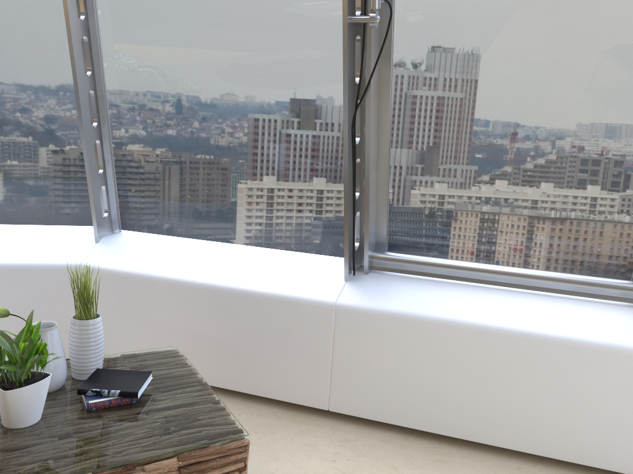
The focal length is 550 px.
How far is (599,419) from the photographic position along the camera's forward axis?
95.3 inches

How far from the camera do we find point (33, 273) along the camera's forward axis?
10.2ft

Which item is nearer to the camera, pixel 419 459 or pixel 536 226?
pixel 419 459

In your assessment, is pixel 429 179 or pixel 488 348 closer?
pixel 488 348

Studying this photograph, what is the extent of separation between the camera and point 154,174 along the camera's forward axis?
11.2 ft

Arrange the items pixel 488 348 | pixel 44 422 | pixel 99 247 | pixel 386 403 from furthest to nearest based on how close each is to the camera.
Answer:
pixel 99 247 > pixel 386 403 > pixel 488 348 > pixel 44 422

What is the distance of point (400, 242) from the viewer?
3.06 metres

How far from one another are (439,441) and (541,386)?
0.57 metres

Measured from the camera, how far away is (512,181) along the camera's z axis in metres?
2.73

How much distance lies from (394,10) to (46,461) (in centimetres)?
229

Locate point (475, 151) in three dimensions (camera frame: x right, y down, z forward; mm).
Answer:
(787, -425, 2722)

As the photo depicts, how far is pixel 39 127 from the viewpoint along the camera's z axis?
10.8ft

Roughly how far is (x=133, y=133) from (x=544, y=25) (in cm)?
232

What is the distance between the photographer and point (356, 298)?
9.02ft

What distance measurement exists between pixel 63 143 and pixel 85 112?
0.40 m

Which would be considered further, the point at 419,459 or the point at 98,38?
the point at 98,38

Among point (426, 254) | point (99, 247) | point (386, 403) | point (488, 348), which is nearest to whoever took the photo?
point (488, 348)

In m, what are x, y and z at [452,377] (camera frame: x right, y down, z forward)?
(0.64, 0.67, 2.59)

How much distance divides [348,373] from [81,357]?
1.26m

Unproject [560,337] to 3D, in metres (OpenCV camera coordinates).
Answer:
(1.08, 0.44, 2.43)

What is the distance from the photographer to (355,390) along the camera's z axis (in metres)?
2.76

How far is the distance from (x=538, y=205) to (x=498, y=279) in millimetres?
422

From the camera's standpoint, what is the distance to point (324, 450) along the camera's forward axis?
8.37 feet
